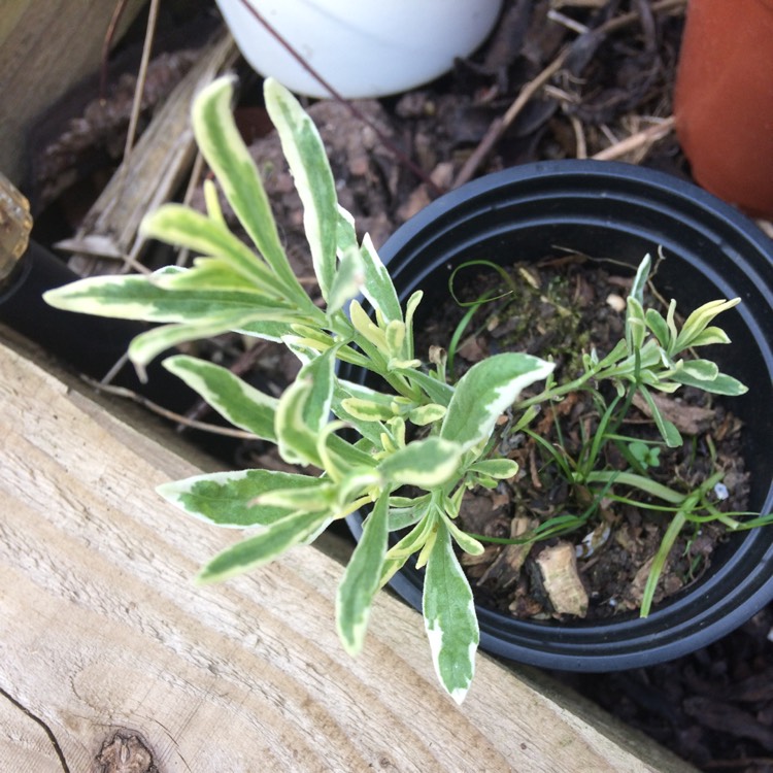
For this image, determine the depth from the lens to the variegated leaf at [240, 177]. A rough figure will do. Approximately 8 in.
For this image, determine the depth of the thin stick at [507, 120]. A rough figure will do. Approximately 16 in.
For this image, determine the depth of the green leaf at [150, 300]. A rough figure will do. Approximately 9 in.
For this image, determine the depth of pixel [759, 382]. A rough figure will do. Approximately 12 in.
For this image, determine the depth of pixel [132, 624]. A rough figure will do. Approximately 11 in.
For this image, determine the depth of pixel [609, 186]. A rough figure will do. Approximately 12 in.
